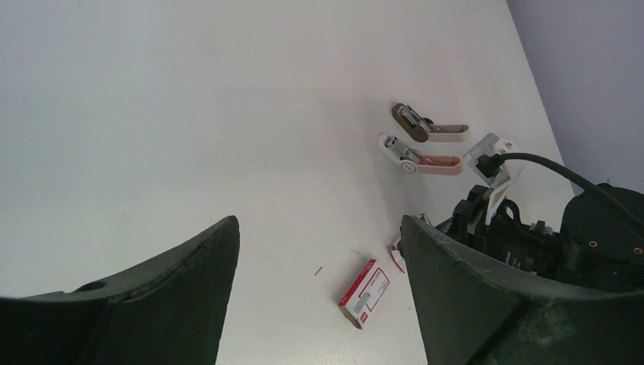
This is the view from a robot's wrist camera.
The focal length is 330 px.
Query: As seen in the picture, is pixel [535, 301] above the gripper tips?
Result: No.
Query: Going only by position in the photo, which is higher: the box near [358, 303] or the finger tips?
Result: The finger tips are higher in the photo.
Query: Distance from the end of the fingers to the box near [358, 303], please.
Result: 23 cm from the fingertips.
